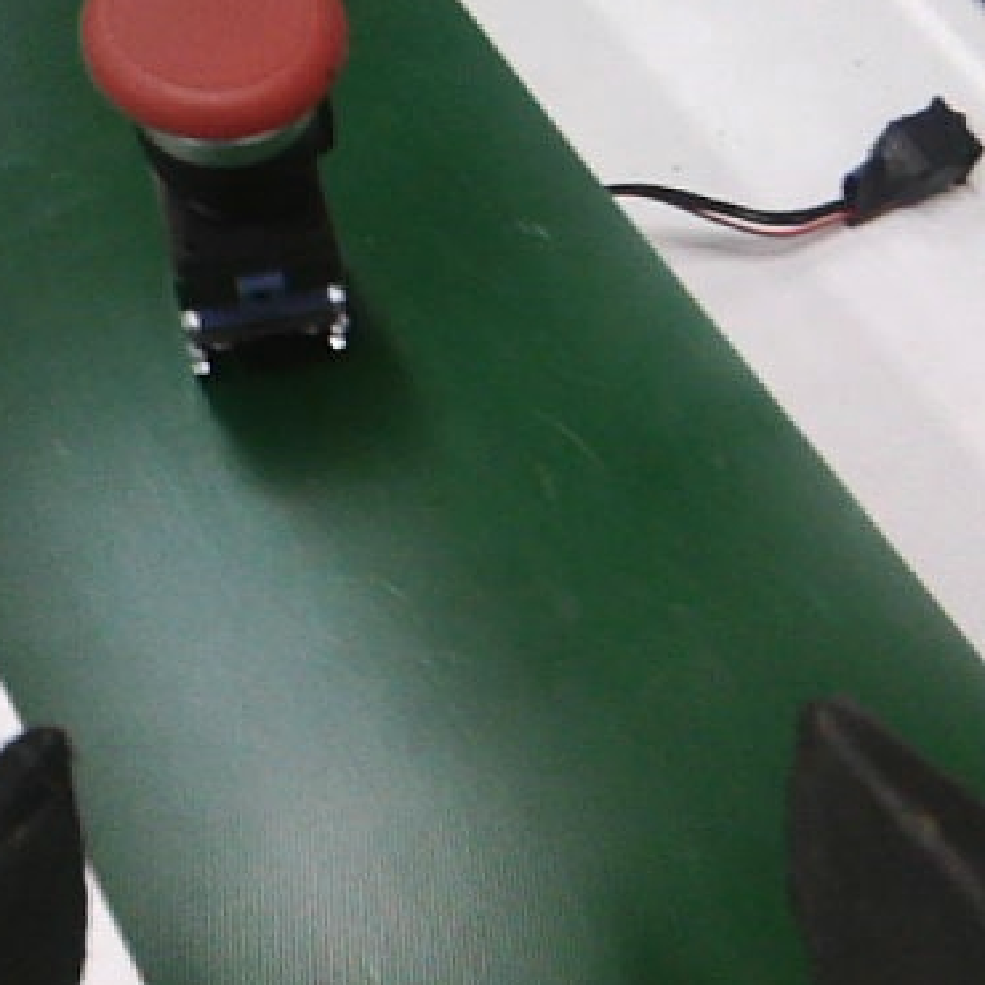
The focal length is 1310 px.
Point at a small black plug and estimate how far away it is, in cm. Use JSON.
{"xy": [927, 150], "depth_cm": 34.9}
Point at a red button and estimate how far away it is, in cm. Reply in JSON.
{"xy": [211, 25], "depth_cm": 16.7}
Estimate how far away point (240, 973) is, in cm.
20.1
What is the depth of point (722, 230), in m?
0.346
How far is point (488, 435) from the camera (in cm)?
24.2
